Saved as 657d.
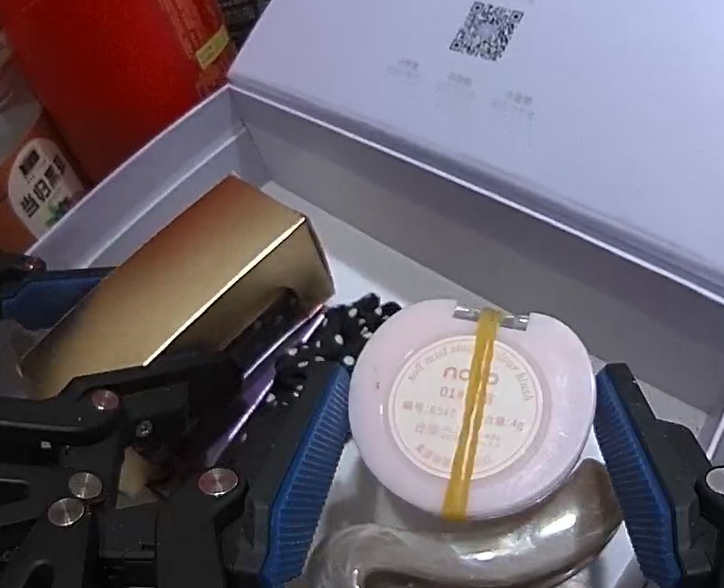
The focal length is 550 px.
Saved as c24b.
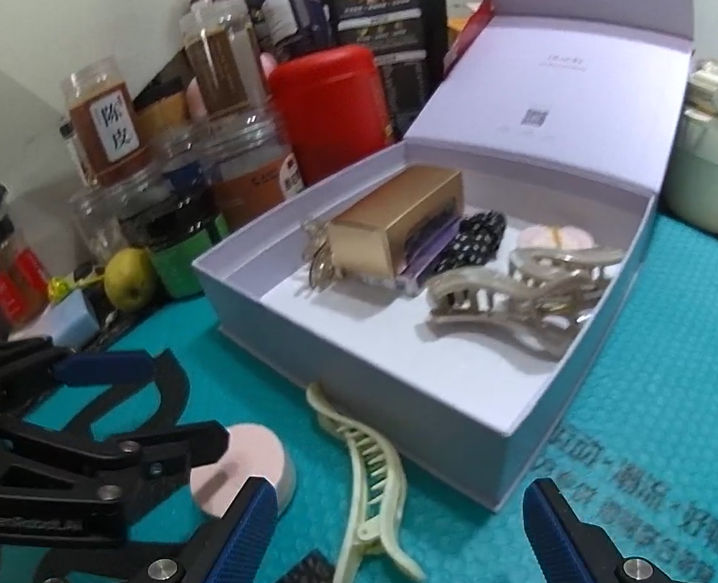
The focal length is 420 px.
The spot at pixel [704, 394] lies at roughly 16.6 cm from the camera.
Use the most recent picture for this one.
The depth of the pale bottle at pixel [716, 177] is 25.3 cm.
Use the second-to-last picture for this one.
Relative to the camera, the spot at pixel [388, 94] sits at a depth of 16.6 cm.
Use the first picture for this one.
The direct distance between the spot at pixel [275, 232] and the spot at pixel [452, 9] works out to 9.0 cm.
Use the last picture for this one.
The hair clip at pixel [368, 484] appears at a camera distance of 16.2 cm.
